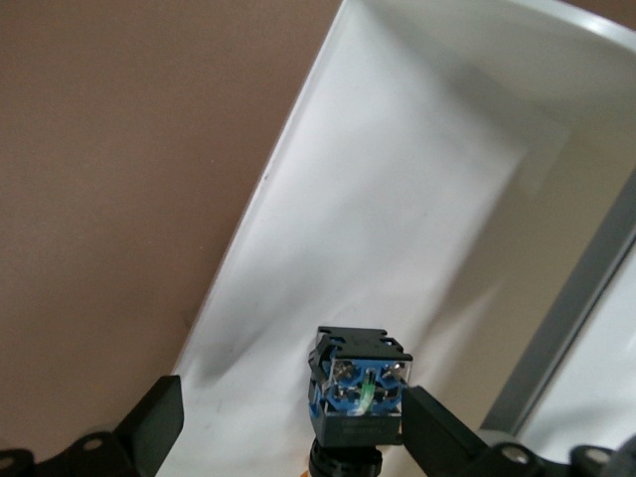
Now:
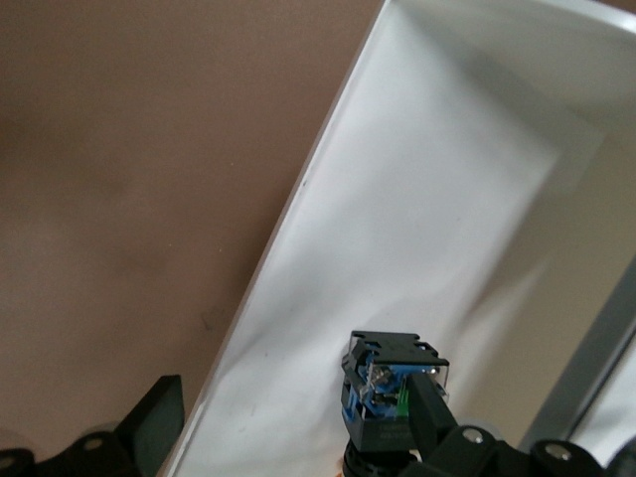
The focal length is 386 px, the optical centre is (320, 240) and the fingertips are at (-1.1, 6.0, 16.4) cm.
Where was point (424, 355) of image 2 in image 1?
[389, 350]
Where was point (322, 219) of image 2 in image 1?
[286, 213]
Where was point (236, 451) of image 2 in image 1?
[201, 448]
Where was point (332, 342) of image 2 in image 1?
[298, 338]
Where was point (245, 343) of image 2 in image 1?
[210, 339]
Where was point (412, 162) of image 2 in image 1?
[378, 157]
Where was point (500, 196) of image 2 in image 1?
[467, 192]
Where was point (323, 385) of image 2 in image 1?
[290, 381]
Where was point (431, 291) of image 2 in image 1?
[398, 288]
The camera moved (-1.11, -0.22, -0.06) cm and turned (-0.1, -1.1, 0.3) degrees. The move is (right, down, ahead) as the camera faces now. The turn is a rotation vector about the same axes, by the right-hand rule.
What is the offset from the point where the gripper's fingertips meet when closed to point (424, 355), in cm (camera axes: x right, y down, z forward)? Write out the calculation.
Match in image 1: (389, 350)
Lens distortion: small
Without the rotation = (389, 350) rotated by (0.1, 1.1, -0.3) degrees = (397, 349)
Parallax in x = 397 - 424 = -27 px
Pixels from centre = 397 - 320 = 77 px
Depth = (focal length · move right - pixels from centre · move ahead) / parallax = (386 · (-1.11) - 77 · (-0.06)) / (-27) = (-428.46 - (-4.62)) / (-27) = -423.84 / (-27) = 15.7 cm
Right of the camera = (x - centre x) · depth / focal length = (424 - 320) · 15.7 / 386 = 4.2 cm
Down from the camera = (y - centre y) · depth / focal length = (355 - 240) · 15.7 / 386 = 4.7 cm
Offset = (right, down, depth) - fingertips = (4.2, 4.7, 15.7) - (-1.1, 6.0, 16.4) = (5.3, -1.3, -0.7) cm
Between the fingers? no
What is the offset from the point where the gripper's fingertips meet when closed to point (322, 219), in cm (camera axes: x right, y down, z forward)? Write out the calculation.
Match in image 1: (286, 213)
Lens distortion: small
Without the rotation = (286, 213) rotated by (0.1, 1.1, -0.3) degrees = (293, 213)
Parallax in x = 293 - 322 = -29 px
Pixels from centre = 293 - 320 = -27 px
Depth = (focal length · move right - pixels from centre · move ahead) / parallax = (386 · (-1.11) - (-27) · (-0.06)) / (-29) = (-428.46 - 1.62) / (-29) = -430.08 / (-29) = 14.8 cm
Right of the camera = (x - centre x) · depth / focal length = (322 - 320) · 14.8 / 386 = 0.1 cm
Down from the camera = (y - centre y) · depth / focal length = (219 - 240) · 14.8 / 386 = -0.8 cm
Offset = (right, down, depth) - fingertips = (0.1, -0.8, 14.8) - (-1.1, 6.0, 16.4) = (1.2, -6.8, -1.6) cm
Between the fingers? no
